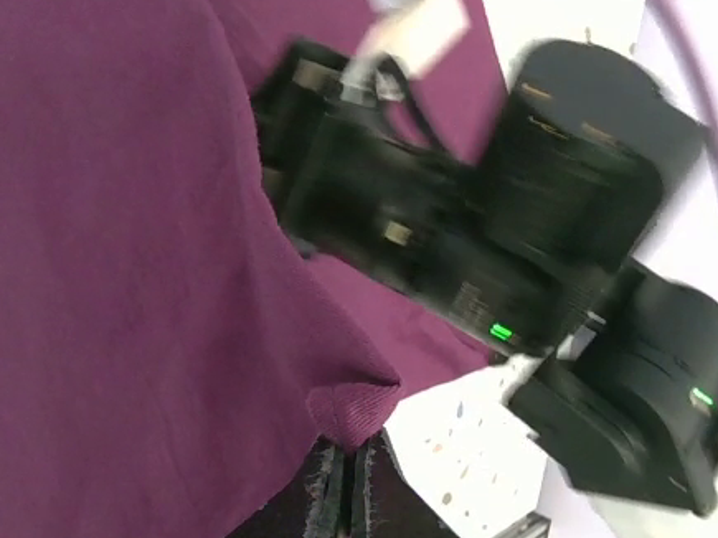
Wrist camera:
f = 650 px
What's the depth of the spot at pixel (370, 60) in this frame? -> About 259 millimetres
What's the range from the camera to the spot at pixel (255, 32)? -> About 364 millimetres
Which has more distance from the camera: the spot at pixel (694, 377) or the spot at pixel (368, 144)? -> The spot at pixel (368, 144)
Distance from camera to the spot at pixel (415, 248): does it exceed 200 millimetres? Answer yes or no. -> Yes
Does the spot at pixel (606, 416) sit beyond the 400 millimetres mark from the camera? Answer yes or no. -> No
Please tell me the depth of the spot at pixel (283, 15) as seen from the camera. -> About 374 millimetres
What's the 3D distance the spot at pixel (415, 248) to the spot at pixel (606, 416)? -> About 95 millimetres
